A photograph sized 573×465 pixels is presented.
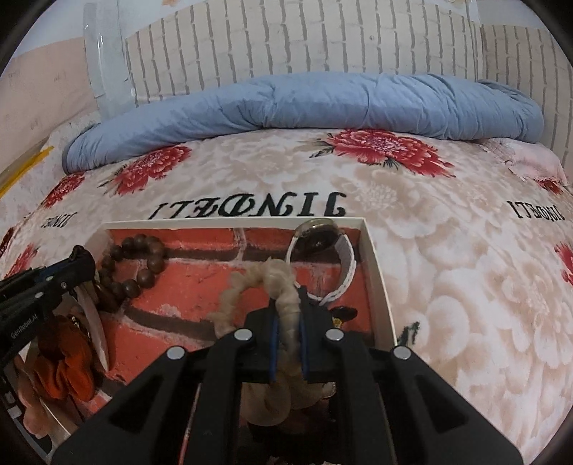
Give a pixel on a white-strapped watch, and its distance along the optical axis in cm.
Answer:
[324,237], 18.7 cm

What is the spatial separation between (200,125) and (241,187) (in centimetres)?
36.9

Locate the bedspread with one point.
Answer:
[465, 286]

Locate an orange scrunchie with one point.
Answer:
(68, 364)

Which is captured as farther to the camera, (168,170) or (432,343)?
(168,170)

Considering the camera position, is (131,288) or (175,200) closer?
(131,288)

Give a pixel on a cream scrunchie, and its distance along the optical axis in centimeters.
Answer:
(250, 282), 13.1 centimeters

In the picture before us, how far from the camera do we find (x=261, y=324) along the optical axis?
8.7 cm

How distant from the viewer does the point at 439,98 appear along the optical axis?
0.424 metres

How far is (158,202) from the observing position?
313 millimetres

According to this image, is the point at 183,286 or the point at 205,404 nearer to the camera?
the point at 205,404

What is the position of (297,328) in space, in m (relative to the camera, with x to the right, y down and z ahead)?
(0.005, 0.044, 0.097)

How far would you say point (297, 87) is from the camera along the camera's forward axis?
0.503 m

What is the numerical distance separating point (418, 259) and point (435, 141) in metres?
0.473

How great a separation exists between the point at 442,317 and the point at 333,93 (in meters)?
0.551

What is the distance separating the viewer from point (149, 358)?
131 millimetres

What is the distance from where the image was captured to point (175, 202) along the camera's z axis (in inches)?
12.00

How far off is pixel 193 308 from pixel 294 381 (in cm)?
11.5

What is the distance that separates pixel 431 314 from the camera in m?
0.145

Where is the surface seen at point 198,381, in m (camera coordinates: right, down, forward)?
(-0.032, 0.053, 0.062)

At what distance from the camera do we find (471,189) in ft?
0.898
